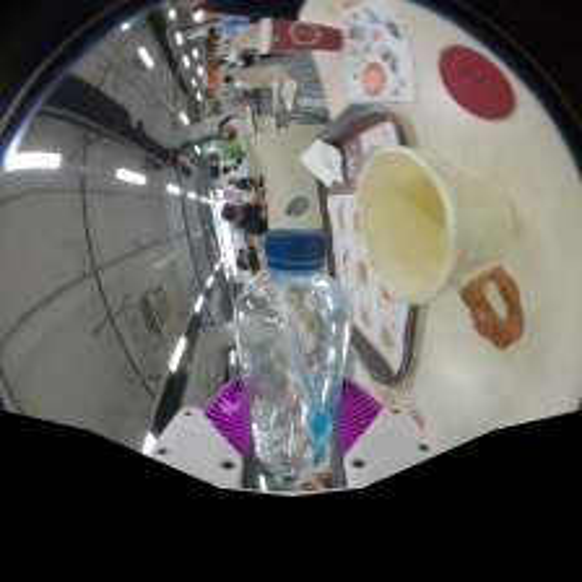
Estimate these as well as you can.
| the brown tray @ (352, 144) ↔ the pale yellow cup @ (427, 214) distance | 22.3 centimeters |
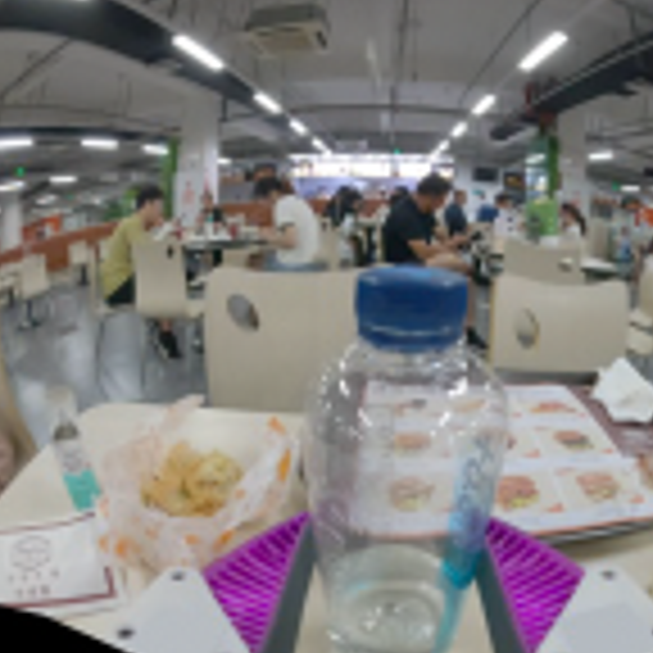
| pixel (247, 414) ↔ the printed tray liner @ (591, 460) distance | 37.1 centimeters |
